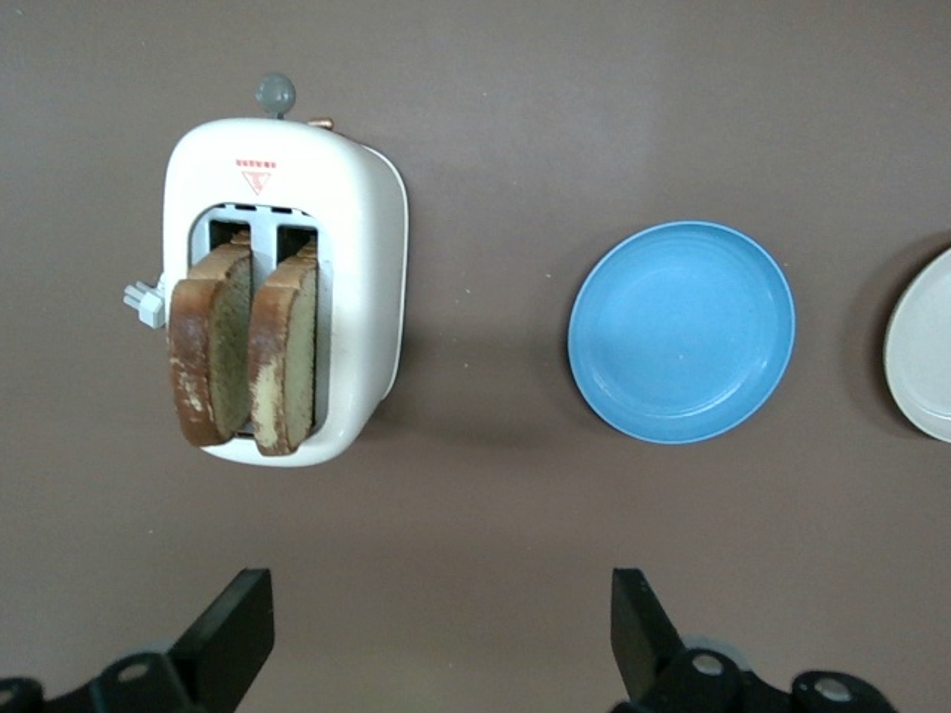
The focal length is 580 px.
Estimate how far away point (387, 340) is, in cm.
44.2
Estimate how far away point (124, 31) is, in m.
0.47
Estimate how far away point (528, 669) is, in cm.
61.6
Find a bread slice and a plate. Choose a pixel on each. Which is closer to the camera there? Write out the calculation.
Bread slice: pixel (283, 340), depth ≈ 29.3 cm
Plate: pixel (681, 330), depth ≈ 52.1 cm
Comparison: 29.3 < 52.1
Answer: bread slice
